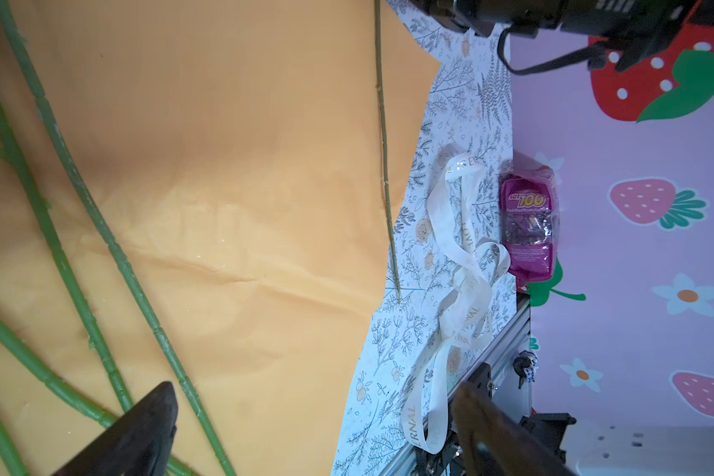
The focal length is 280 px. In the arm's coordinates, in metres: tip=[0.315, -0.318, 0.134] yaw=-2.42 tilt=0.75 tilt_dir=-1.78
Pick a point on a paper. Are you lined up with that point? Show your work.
Paper: pixel (208, 75)
Where the gripper would land if it went straight down: (206, 309)
Offset right in the image: about 0.002 m
Offset up in the image: about 0.142 m
Image right, in the arm's axes = (cos(yaw), sin(yaw)) = (cos(-2.42), sin(-2.42)) = (-0.751, -0.661)
Image up, in the arm's axes = (-sin(yaw), cos(yaw)) = (0.661, -0.751)
Move = offset right * image right + offset up * image up = 0.002 * (-0.751, -0.661) + 0.142 * (0.661, -0.751) = (0.092, -0.108) m
Goal = tip + move = (0.315, -0.318) + (0.092, -0.108) = (0.407, -0.426) m
Length of the move = sqrt(0.092^2 + (-0.108)^2) = 0.142 m
Lined up (within 0.02 m)? 0.142 >= 0.02, so no
